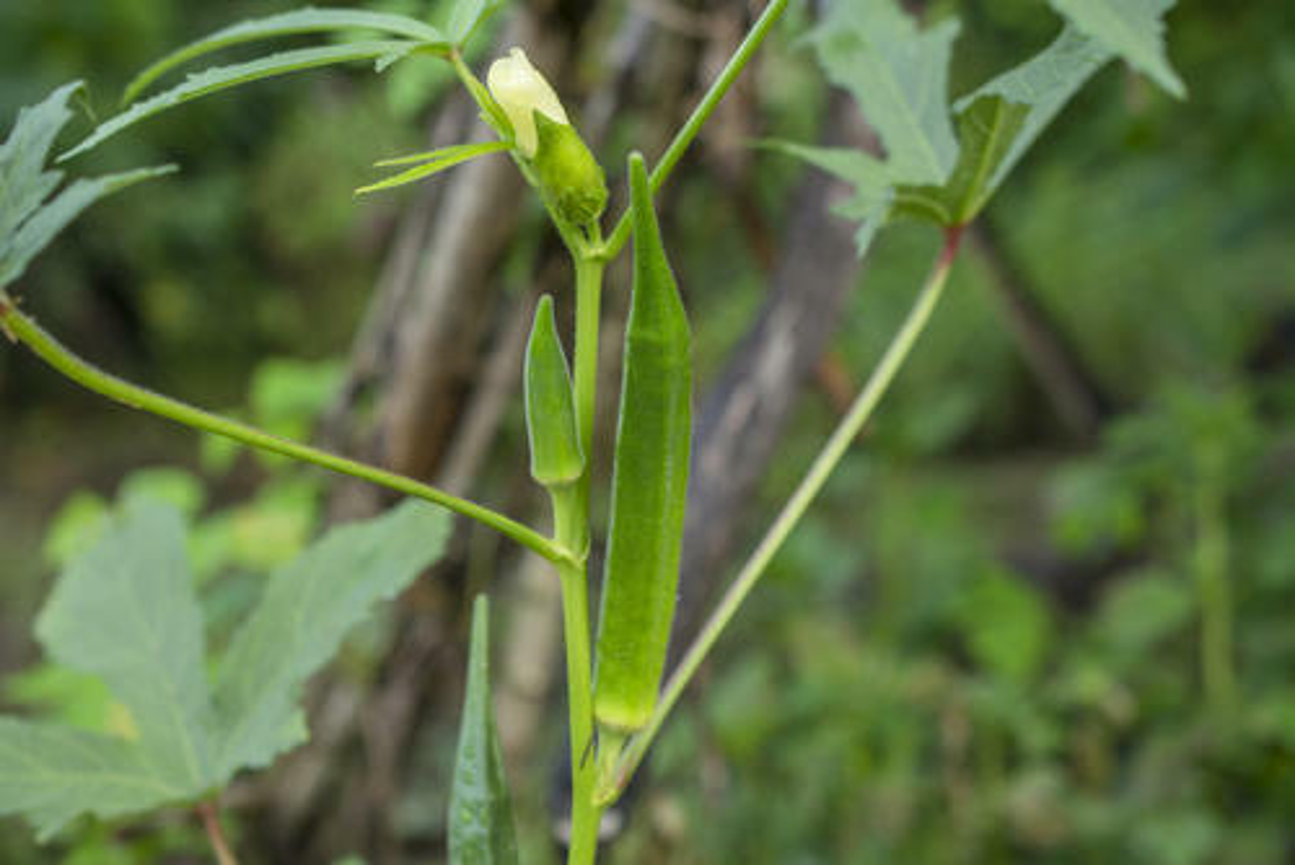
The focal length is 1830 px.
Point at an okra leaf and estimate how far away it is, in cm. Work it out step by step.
Position in the image: (247, 76)
Edge pixels: (60, 156), (418, 42)
Size in the image = √((418 - 60)² + (156 - 42)²) = 376 px
Physical size ≈ 8.4 cm
Distance from the camera = focal length · physical size / size in the image = 1830 · 8.4 / 376 = 40.9 cm
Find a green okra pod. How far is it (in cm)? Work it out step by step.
Position in the image: (646, 480)
Edge pixels: (630, 729), (641, 159)
Size in the image = √((641 - 630)² + (729 - 159)²) = 570 px
Physical size ≈ 14.3 cm
Distance from the camera = focal length · physical size / size in the image = 1830 · 14.3 / 570 = 45.9 cm
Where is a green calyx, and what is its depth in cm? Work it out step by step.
Position in the image: (568, 172)
Edge pixels: (540, 112), (589, 224)
Size in the image = √((589 - 540)² + (224 - 112)²) = 122 px
Physical size ≈ 2.8 cm
Distance from the camera = focal length · physical size / size in the image = 1830 · 2.8 / 122 = 42.0 cm
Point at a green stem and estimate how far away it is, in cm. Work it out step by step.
Position in the image: (791, 514)
Edge pixels: (604, 804), (957, 229)
Size in the image = √((957 - 604)² + (804 - 229)²) = 675 px
Physical size ≈ 18.5 cm
Distance from the camera = focal length · physical size / size in the image = 1830 · 18.5 / 675 = 50.2 cm
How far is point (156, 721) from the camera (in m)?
0.58
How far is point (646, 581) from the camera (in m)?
0.46
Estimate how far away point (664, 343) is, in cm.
45.2
